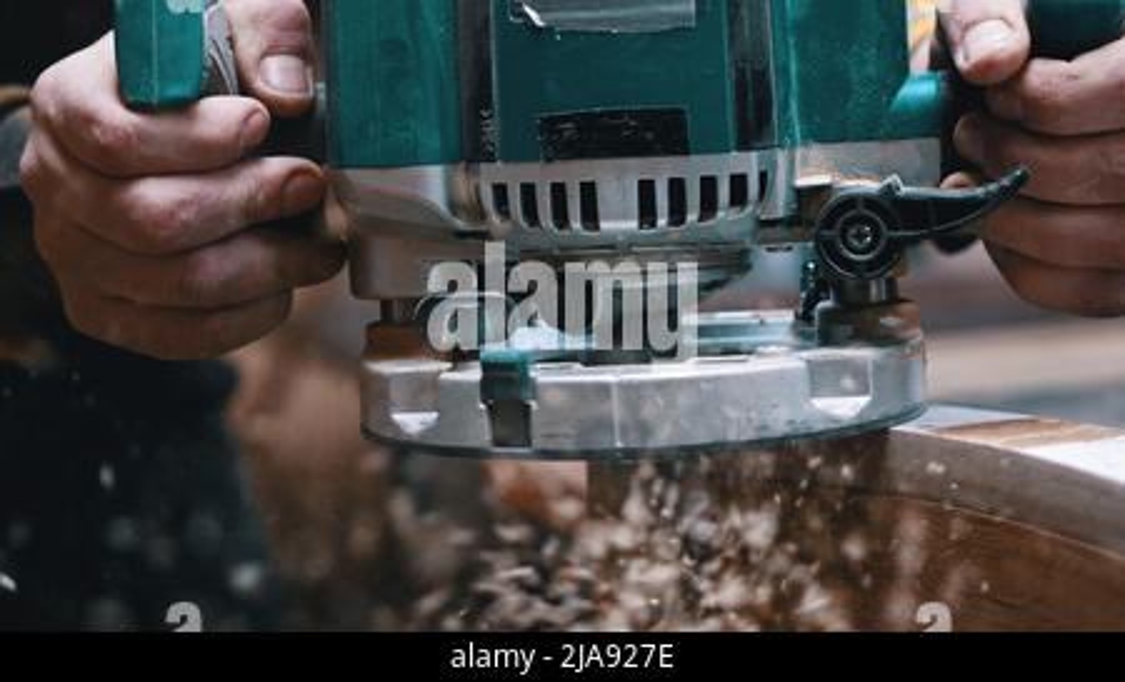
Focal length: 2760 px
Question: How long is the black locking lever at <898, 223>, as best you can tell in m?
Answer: 0.065

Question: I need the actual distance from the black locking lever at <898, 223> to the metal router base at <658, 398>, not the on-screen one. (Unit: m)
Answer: 0.087

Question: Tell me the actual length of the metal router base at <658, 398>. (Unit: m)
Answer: 0.161

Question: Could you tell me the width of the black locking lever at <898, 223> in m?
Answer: 0.023

